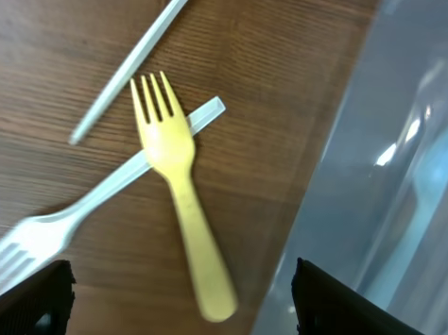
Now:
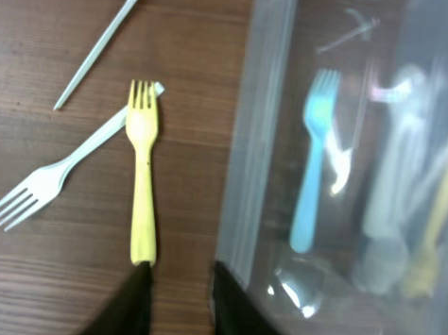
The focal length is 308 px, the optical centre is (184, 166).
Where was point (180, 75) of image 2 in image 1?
[258, 98]
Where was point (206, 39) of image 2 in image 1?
[306, 44]
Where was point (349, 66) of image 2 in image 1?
out of view
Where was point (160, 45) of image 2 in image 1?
[234, 47]
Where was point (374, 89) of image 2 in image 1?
out of view
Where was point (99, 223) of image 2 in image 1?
[117, 288]
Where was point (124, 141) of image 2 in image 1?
[158, 185]
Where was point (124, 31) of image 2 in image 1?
[181, 18]
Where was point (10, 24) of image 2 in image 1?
out of view
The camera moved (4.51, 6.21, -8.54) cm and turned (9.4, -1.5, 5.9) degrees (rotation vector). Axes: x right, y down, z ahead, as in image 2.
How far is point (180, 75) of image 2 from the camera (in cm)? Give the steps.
Match in image 1: (258, 98)
Lens distortion: small
Without the rotation = (258, 98) rotated by (-9.4, 1.5, -5.9) degrees = (260, 142)
Shift in x = 260 - 180 = 80 px
Pixels from centre = 260 - 184 = 76 px
Depth = (focal length · move right - pixels from centre · move ahead) / shift = (308 · 4.51 - 76 · (-8.54)) / 80 = (1389.08 - (-649.04)) / 80 = 2038.12 / 80 = 25.5 cm
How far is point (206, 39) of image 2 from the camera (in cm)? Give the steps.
Match in image 1: (306, 44)
Lens distortion: small
Without the rotation = (306, 44) rotated by (-9.4, 1.5, -5.9) degrees = (299, 87)
Shift in x = 299 - 206 = 93 px
Pixels from centre = 299 - 184 = 115 px
Depth = (focal length · move right - pixels from centre · move ahead) / shift = (308 · 4.51 - 115 · (-8.54)) / 93 = (1389.08 - (-982.1)) / 93 = 2371.18 / 93 = 25.5 cm
